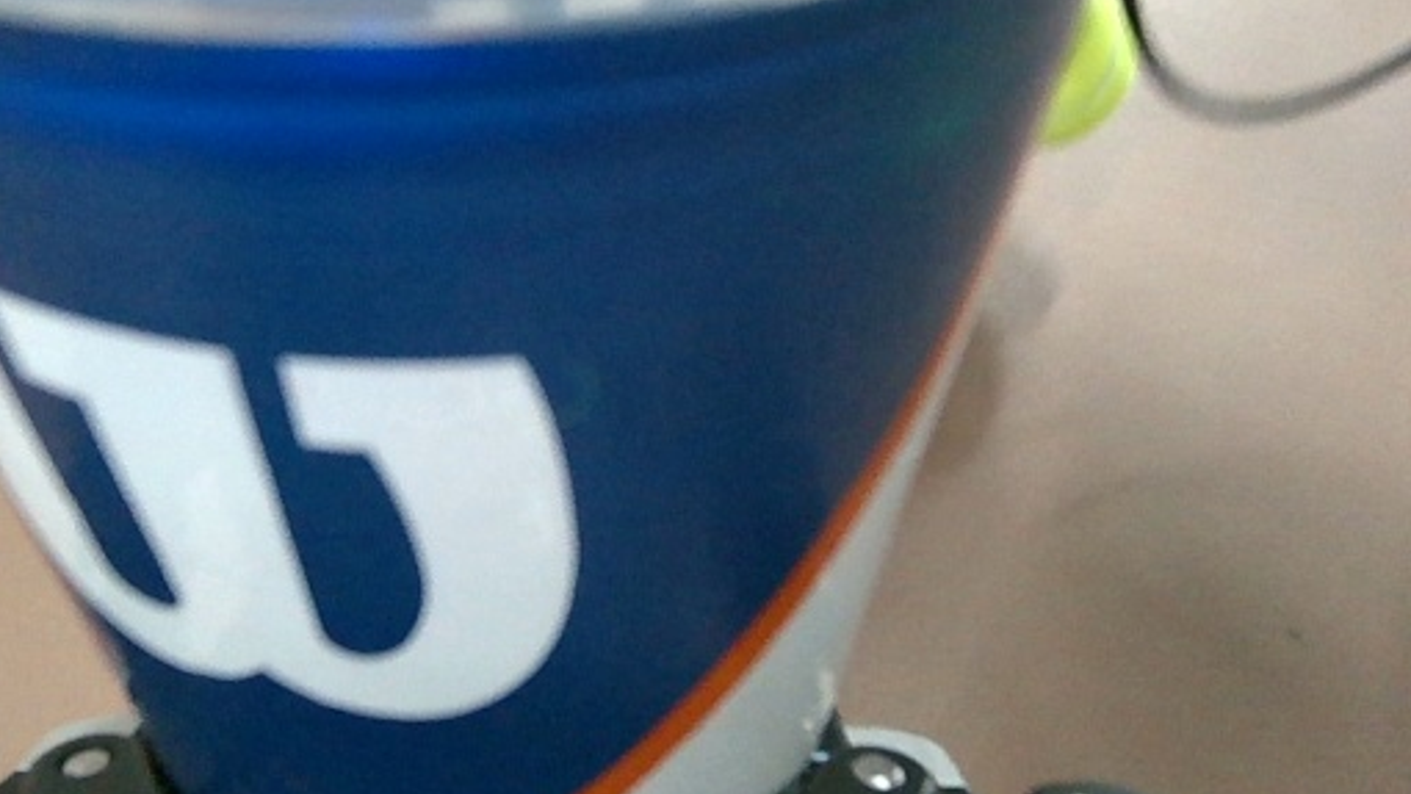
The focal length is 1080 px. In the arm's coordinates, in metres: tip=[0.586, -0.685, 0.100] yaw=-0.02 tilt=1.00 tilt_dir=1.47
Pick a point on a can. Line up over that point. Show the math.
Can: pixel (405, 316)
Spot straight below the gripper: below the image
Offset right in the image ~ -0.012 m
Offset up in the image ~ -0.048 m (as if seen from straight overhead; perspective puts the point's pixel above the landing spot)
Image right, in the arm's axes = (cos(yaw), sin(yaw)) = (cos(-0.02), sin(-0.02)) = (1.000, -0.020)
Image up, in the arm's axes = (-sin(yaw), cos(yaw)) = (0.020, 1.000)
Move = offset right * image right + offset up * image up = -0.012 * (1.000, -0.020) + (-0.048) * (0.020, 1.000) = (-0.013, -0.048) m
New position = tip + move = (0.586, -0.685) + (-0.013, -0.048) = (0.573, -0.733) m
Distance to move = sqrt((-0.013)**2 + (-0.048)**2) = 0.050 m
Lined up to begin with (within 0.02 m)? 0.050 >= 0.02, so no
